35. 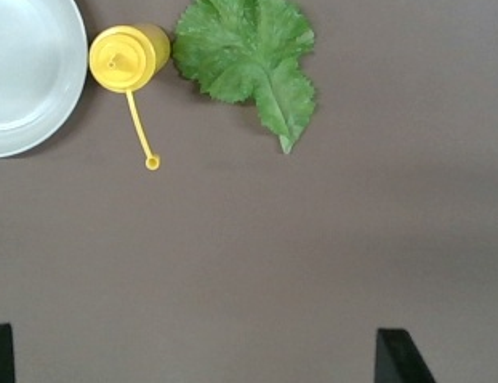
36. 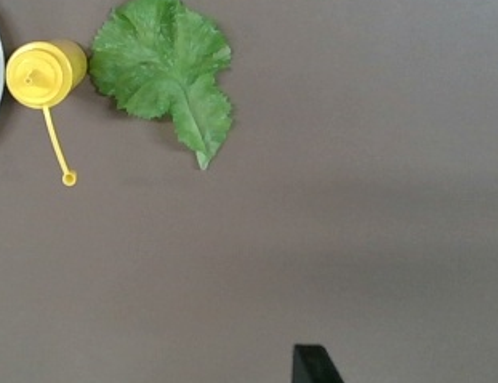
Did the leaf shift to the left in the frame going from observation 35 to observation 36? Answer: yes
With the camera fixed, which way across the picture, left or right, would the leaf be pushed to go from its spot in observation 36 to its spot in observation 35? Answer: right
